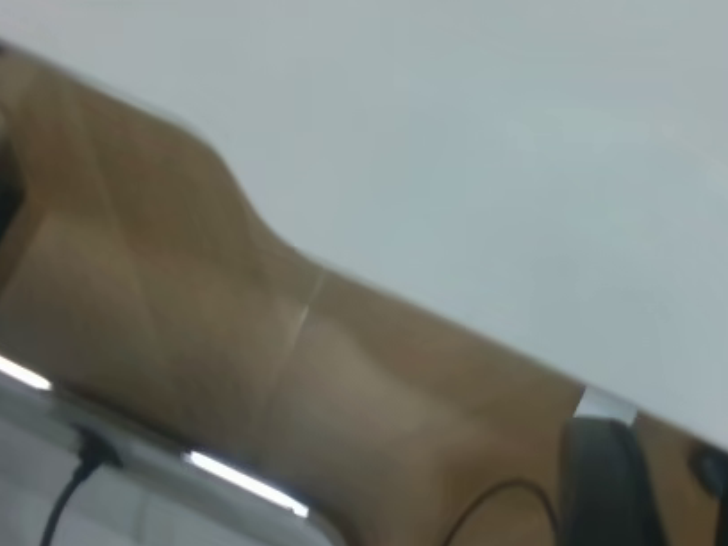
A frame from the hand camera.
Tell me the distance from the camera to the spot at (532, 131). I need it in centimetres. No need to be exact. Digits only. 38
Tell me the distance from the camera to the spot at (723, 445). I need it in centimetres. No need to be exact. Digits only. 37
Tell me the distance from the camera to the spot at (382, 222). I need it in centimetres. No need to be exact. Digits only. 38
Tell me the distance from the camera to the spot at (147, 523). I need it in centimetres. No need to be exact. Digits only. 68
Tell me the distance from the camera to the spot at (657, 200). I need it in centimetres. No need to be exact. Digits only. 38
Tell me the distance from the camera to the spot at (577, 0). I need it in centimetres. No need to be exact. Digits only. 39
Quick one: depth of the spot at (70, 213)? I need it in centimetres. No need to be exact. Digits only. 106
